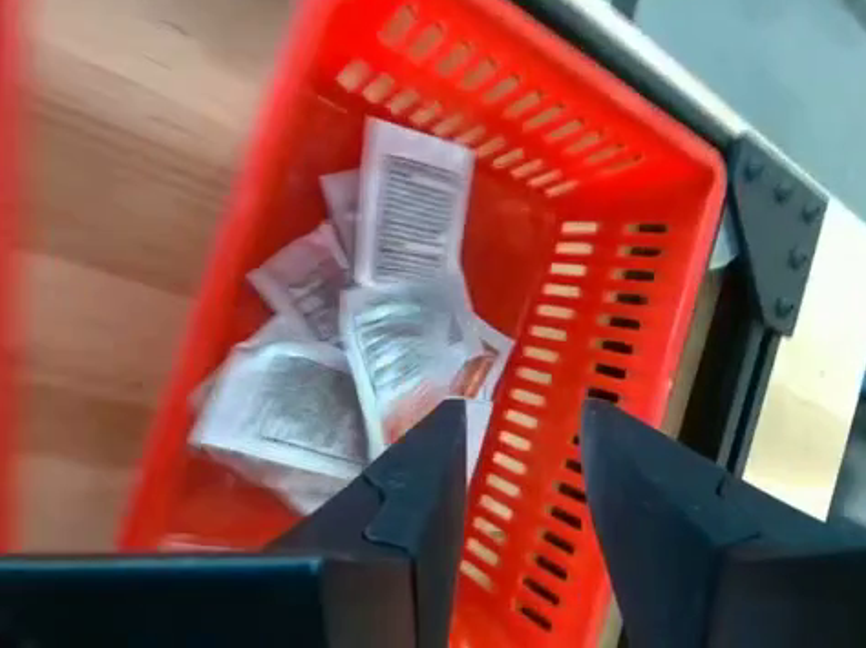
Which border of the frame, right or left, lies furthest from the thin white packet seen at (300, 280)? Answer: right
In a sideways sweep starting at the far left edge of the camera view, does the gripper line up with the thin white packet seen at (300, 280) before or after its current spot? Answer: before
